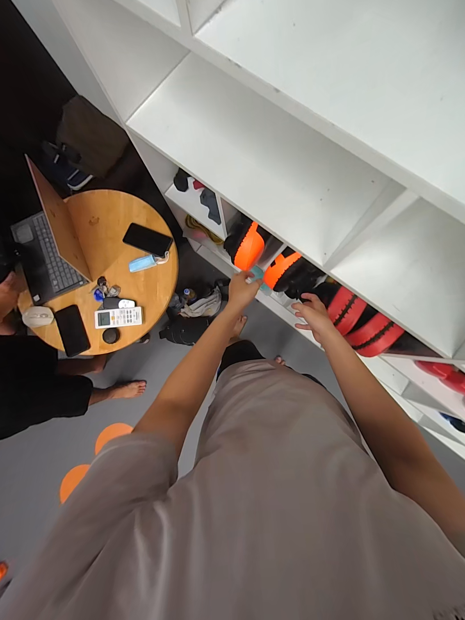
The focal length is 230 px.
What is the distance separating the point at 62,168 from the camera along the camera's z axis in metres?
1.211

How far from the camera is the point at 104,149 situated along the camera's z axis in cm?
121.6

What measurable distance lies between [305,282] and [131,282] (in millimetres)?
588

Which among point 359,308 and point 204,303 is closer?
point 359,308

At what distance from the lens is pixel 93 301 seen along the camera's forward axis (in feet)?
2.635

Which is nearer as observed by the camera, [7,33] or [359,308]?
[359,308]

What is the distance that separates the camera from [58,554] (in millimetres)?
163

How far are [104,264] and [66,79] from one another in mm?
1145

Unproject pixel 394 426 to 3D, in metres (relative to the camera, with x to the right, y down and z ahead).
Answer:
(0.249, 0.179, 0.356)

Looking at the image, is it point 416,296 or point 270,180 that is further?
point 270,180

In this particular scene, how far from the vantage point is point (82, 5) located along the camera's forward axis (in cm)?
43.4

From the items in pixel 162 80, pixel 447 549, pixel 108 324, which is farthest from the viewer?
pixel 108 324

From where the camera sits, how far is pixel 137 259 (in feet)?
2.579

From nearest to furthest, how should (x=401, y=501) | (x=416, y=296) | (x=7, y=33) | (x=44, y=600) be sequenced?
(x=44, y=600), (x=401, y=501), (x=416, y=296), (x=7, y=33)

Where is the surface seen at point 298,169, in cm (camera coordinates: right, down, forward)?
(17.6, -37.4, 61.6)

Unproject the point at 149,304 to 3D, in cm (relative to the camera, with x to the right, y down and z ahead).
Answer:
(-28.2, -1.9, 78.0)

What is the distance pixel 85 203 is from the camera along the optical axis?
843 millimetres

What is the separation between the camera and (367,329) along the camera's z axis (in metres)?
0.687

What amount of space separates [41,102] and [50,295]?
42.61 inches

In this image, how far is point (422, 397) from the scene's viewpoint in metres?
0.982

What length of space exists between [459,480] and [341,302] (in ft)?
6.096

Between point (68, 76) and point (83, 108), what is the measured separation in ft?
0.484

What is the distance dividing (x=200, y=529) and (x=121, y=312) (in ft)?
2.282
